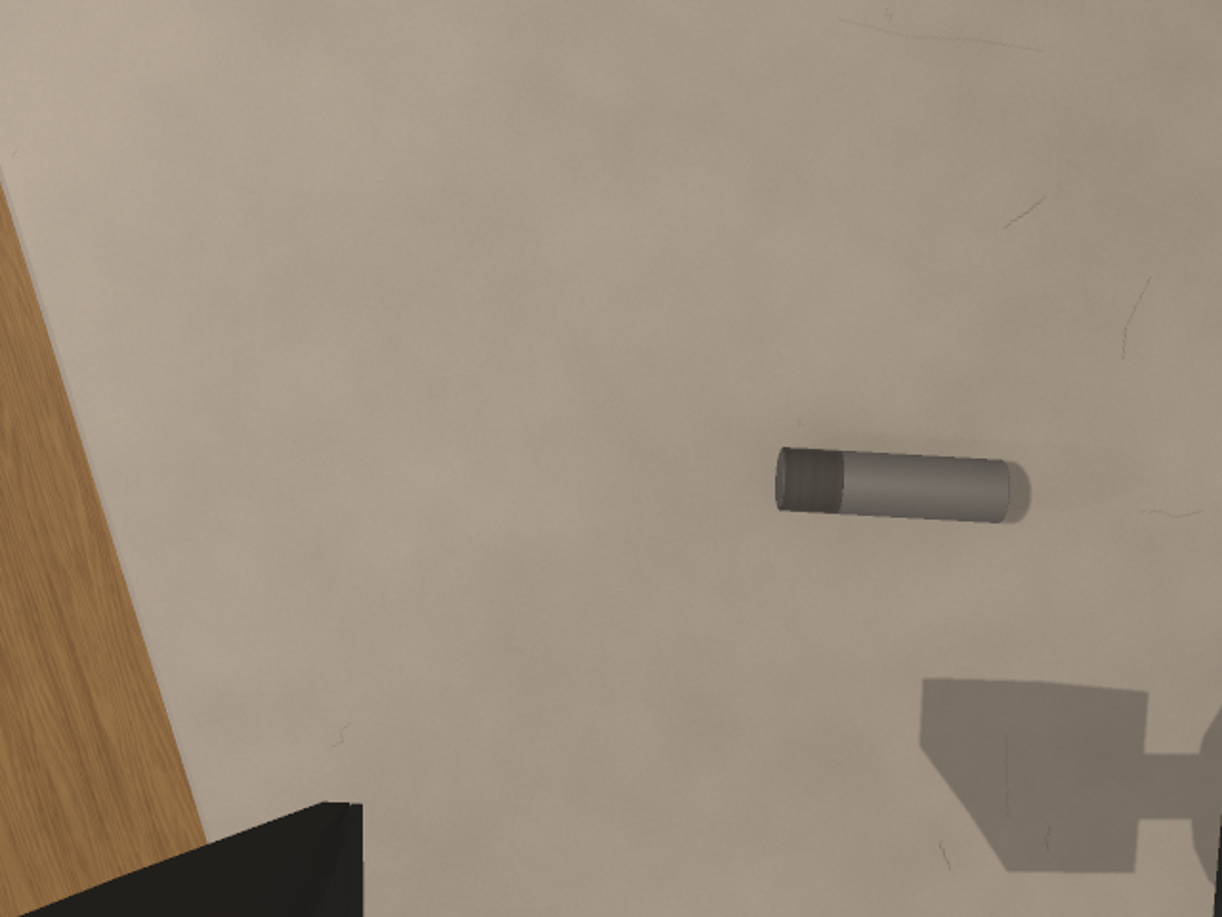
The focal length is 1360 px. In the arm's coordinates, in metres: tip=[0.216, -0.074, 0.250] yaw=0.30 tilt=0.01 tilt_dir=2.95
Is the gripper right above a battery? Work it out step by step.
Battery: pixel (892, 486)
Going straight down, the gripper lands at: (692, 560)
Error right in the picture ≈ 0.042 m
Error up in the picture ≈ 0.021 m
Picture right, in the arm's axes = (cos(yaw), sin(yaw)) = (cos(0.30), sin(0.30)) = (0.955, 0.296)
Picture up, in the arm's axes = (-sin(yaw), cos(yaw)) = (-0.296, 0.955)
Move = error right × picture right + error up × picture up = 0.042 × (0.955, 0.296) + 0.021 × (-0.296, 0.955) = (0.034, 0.032) m
New position = tip + move = (0.216, -0.074) + (0.034, 0.032) = (0.250, -0.042) m
Length of the move = √(0.034² + 0.032²) = 0.047 m
Lined up (within 0.02 m)? 0.047 ≥ 0.02, so no
